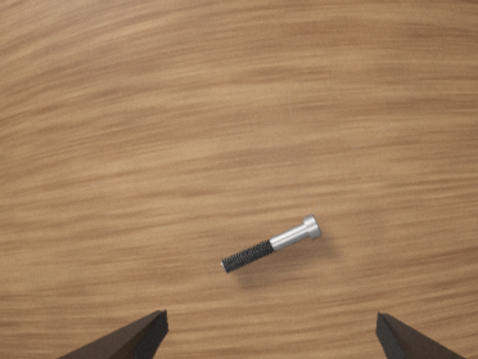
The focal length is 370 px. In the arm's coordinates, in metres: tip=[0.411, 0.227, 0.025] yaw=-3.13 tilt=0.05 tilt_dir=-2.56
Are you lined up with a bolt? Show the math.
Bolt: pixel (274, 243)
Going straight down, the gripper lands at: (270, 253)
Gap right in the picture ≈ 0.002 m
Gap up in the picture ≈ 0.009 m
Picture right, in the arm's axes = (cos(yaw), sin(yaw)) = (cos(-3.13), sin(-3.13)) = (-1.000, -0.012)
Picture up, in the arm's axes = (-sin(yaw), cos(yaw)) = (0.012, -1.000)
Move = gap right × picture right + gap up × picture up = 0.002 × (-1.000, -0.012) + 0.009 × (0.012, -1.000) = (-0.002, -0.009) m
Goal = tip + move = (0.411, 0.227) + (-0.002, -0.009) = (0.409, 0.218) m
Length of the move = √((-0.002)² + (-0.009)²) = 0.009 m
Lined up (within 0.02 m)? 0.009 < 0.02, so yes
